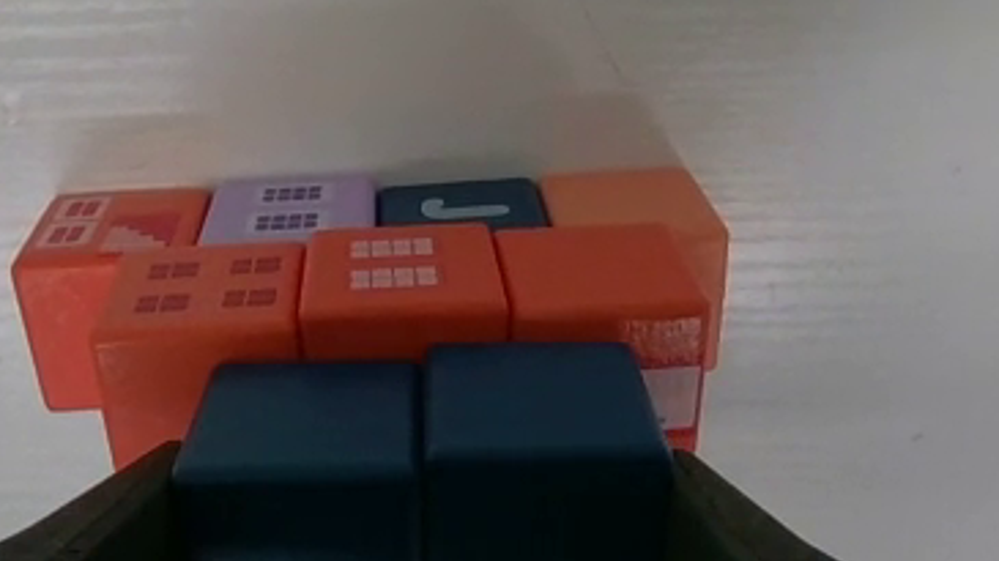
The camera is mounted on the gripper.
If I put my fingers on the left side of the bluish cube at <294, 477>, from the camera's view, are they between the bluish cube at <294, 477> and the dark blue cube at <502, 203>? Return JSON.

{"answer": "no"}

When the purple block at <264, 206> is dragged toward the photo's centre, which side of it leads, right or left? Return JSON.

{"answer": "right"}

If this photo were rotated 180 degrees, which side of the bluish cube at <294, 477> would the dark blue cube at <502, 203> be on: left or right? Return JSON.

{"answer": "left"}

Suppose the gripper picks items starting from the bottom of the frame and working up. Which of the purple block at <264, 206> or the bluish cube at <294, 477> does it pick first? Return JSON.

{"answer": "the bluish cube"}

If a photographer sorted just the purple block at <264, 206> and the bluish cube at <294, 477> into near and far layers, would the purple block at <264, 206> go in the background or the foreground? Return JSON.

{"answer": "the background"}

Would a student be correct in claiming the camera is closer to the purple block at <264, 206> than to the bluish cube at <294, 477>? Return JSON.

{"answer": "no"}

